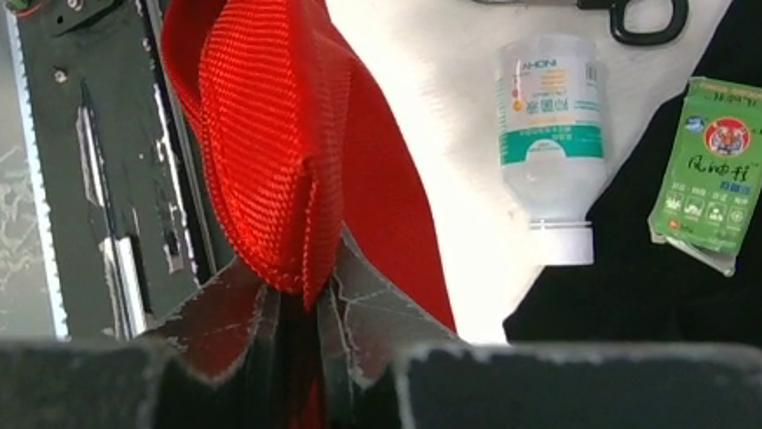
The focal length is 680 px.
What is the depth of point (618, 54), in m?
0.320
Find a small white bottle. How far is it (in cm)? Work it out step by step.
Position in the image: (551, 138)
Opposite edges: (544, 35), (560, 265)
Size in the image = sqrt((560 - 544)**2 + (265 - 35)**2) = 231 px
Actual size ~ 9.9 cm
Depth = focal length * actual size / size in the image = 680 * 9.9 / 231 = 29.1 cm
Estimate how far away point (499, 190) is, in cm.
33.8
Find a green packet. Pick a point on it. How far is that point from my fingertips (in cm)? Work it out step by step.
Where the fingertips would meet: at (301, 218), depth ~ 14.9 cm
Green packet: at (731, 122), depth ~ 25.9 cm
Ahead = object depth - fingertip depth = 25.9 - 14.9 = 11.0 cm
Right of the fingertips ~ 16.4 cm
Down from the fingertips ~ -2.4 cm
Distance = sqrt(ahead**2 + right**2 + down**2) = sqrt(11.0**2 + 16.4**2 + (-2.4)**2) = 19.9 cm
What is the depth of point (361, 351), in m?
0.073
